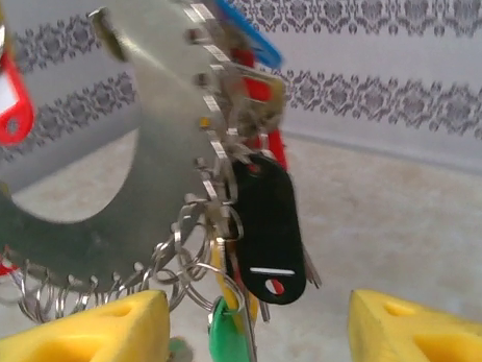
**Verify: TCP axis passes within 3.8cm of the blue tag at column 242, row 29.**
no

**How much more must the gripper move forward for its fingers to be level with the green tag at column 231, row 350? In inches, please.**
Looking down the gripper's axis, the fingertips are behind the green tag at column 231, row 350 by 1.0in.

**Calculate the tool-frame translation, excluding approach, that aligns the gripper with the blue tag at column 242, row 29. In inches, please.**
The sideways and vertical offset from the gripper's axis to the blue tag at column 242, row 29 is 0.2in left and 2.1in up.

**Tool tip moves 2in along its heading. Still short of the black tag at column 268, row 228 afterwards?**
no

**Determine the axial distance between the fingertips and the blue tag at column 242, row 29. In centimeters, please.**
The remaining forward travel before the fingers are even with the blue tag at column 242, row 29 is 5.4cm.

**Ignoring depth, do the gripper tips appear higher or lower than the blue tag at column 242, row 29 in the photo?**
In the photo, the gripper tips appear lower than the blue tag at column 242, row 29.

